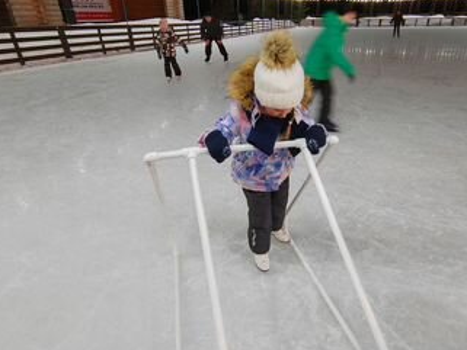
Input: Roughly how long would you say the white knit hat is?
Output: Around 0.30 meters, longest side.
Input: Check whether the width of the child in floral snowsuit at pixel (261, 128) is under 0.2 meters.
Output: no
Input: Tell me how far into the scene the white knit hat sits, measured from the camera.
Output: That's 1.49 meters.
Input: Find the true width of the white knit hat.
Output: I'd say 0.19 meters.
Input: What's the span of the child in floral snowsuit at pixel (261, 128) along its longest direction?
Output: About 1.00 meters.
Input: Which is farther away in this picture, the child in floral snowsuit at pixel (261, 128) or the dark trousers at pixel (265, 215)?
Output: The dark trousers is the more distant one.
